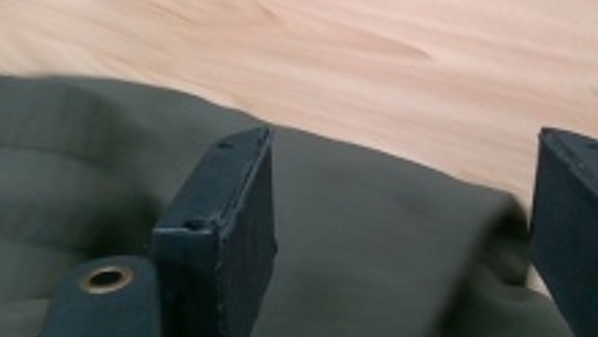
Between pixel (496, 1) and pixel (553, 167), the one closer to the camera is pixel (553, 167).
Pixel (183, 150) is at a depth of 20.5 cm.
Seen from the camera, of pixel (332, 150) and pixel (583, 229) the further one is pixel (332, 150).
